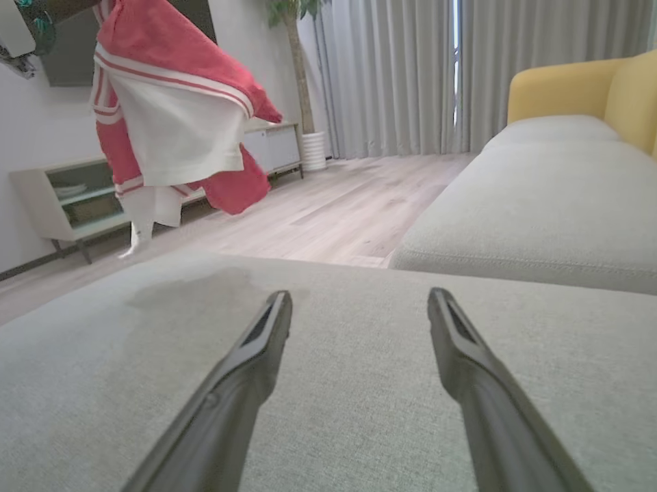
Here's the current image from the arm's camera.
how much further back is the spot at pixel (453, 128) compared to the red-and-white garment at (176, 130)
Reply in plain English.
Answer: Subtracting the depth of the red-and-white garment at (176, 130) from that of the spot at pixel (453, 128) gives 3.060 meters.
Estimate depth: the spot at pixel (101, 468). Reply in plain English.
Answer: The distance from the camera to the spot at pixel (101, 468) is 0.214 meters.
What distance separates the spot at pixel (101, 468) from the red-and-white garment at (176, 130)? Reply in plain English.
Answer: The distance from the spot at pixel (101, 468) to the red-and-white garment at (176, 130) is 0.292 meters.
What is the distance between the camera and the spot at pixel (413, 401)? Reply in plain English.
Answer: Measured from the camera, the spot at pixel (413, 401) is 0.212 meters away.
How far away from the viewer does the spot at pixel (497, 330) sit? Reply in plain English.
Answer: The scene depth at the spot at pixel (497, 330) is 0.265 meters.
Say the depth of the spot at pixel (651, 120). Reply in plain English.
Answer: From the look of it, the spot at pixel (651, 120) is 1.140 meters from the camera.
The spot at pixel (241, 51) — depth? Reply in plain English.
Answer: The image puts the spot at pixel (241, 51) at a depth of 2.967 meters.
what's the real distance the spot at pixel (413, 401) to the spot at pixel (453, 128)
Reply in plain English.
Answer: The vector from the spot at pixel (413, 401) to the spot at pixel (453, 128) has a length of 3.652 meters.
